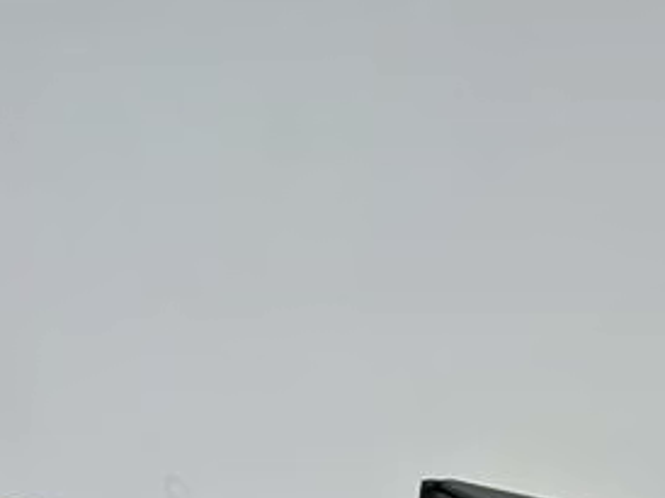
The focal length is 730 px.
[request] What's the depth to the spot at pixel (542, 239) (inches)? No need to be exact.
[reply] The camera is separated from the spot at pixel (542, 239) by 23 inches.
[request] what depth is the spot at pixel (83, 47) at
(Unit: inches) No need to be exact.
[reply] The estimated depth of the spot at pixel (83, 47) from the camera is 25 inches.
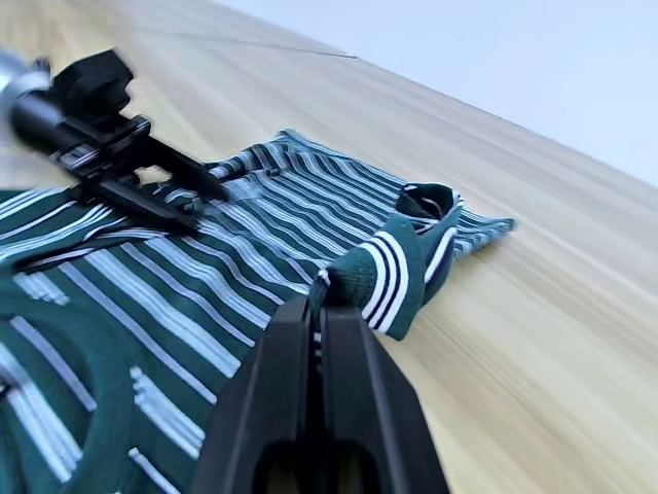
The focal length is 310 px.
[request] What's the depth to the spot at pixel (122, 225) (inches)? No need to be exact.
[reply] The camera is separated from the spot at pixel (122, 225) by 8 inches.
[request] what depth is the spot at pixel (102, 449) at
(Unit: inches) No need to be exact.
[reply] The estimated depth of the spot at pixel (102, 449) from the camera is 5 inches.
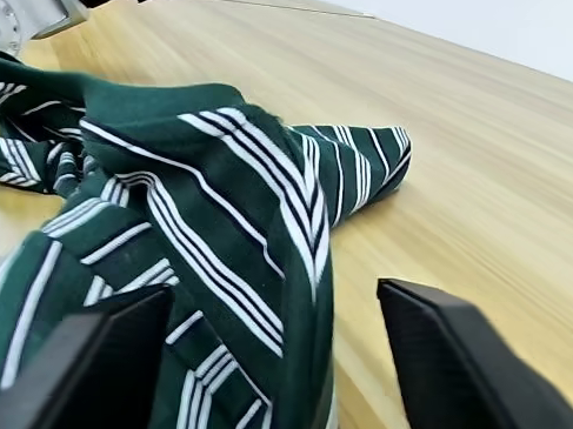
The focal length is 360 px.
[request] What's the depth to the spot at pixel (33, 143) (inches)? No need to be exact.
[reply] The camera is separated from the spot at pixel (33, 143) by 8 inches.
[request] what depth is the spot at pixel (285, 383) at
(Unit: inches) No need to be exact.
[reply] The estimated depth of the spot at pixel (285, 383) from the camera is 3 inches.
